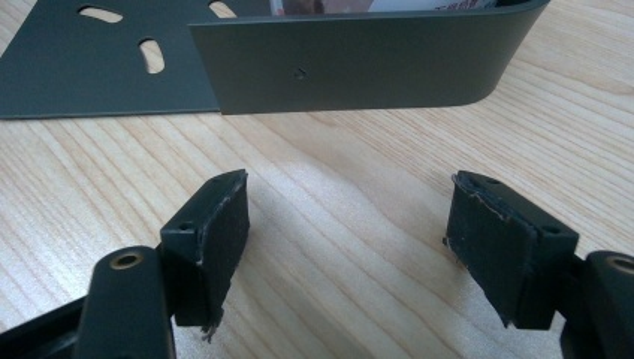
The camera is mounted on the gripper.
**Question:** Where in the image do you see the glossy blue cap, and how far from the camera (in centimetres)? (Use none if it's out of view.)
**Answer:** none

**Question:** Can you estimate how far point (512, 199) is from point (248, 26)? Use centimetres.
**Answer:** That's roughly 8.5 cm.

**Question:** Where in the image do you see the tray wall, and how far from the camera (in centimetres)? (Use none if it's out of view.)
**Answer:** (359, 68), 11.3 cm

